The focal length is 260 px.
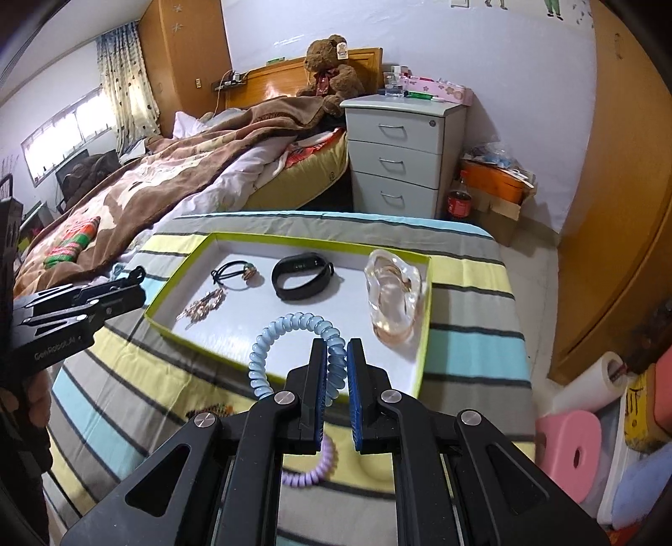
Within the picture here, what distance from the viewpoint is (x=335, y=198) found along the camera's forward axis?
1207 mm

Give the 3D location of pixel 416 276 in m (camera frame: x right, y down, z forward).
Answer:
(0.071, -0.005, 0.216)

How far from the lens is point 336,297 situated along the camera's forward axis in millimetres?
263

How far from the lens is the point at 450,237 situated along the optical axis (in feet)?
1.026

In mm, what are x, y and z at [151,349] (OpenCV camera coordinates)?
(-210, 77, 236)

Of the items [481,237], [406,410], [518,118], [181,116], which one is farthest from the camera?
[181,116]

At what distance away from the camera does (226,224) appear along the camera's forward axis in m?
0.389

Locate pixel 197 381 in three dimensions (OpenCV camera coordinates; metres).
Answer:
(-0.130, 0.094, 0.210)

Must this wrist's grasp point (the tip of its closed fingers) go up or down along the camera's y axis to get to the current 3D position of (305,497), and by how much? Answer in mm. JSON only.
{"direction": "down", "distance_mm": 119}

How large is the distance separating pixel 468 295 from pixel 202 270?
12.63 inches

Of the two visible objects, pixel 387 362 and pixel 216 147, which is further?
pixel 216 147

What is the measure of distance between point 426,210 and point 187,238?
85.8 centimetres

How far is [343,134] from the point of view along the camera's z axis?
0.967 m

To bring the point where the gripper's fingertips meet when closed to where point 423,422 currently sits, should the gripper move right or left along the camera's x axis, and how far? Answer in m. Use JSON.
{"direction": "right", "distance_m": 0.024}

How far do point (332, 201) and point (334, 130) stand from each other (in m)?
0.360

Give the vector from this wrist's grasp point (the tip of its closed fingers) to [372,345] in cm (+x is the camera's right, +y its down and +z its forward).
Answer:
(3.2, 1.9, 9.3)

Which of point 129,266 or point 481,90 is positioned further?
point 481,90

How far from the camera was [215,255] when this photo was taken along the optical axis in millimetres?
330

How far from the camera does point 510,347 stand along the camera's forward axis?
0.198 meters

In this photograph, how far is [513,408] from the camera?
0.160 meters

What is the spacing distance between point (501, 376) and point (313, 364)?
0.186 metres

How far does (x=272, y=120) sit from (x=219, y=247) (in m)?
0.824

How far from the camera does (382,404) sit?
0.072 meters

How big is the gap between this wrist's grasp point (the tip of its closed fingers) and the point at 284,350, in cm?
11.0

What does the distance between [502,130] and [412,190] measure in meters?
0.599

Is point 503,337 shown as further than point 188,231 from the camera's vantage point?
No

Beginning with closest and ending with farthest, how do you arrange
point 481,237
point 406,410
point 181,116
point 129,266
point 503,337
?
point 406,410 → point 503,337 → point 481,237 → point 129,266 → point 181,116
